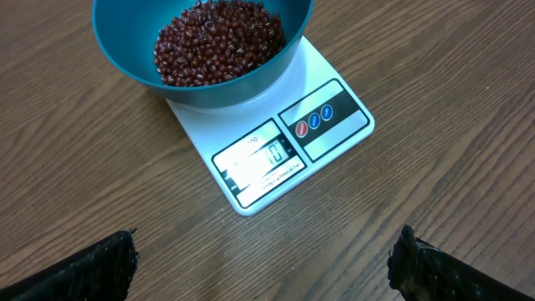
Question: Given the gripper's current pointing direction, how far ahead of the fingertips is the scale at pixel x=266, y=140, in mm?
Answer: 157 millimeters.

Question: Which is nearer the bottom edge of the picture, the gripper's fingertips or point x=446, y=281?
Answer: Point x=446, y=281.

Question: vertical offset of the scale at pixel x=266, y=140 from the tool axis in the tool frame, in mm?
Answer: 29 millimeters down.

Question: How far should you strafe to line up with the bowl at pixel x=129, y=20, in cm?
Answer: 12.2 centimeters to the left.

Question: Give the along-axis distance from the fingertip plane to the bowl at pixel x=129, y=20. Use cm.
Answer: 19.0 centimeters.

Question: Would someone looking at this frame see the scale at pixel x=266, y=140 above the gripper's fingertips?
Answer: Yes.

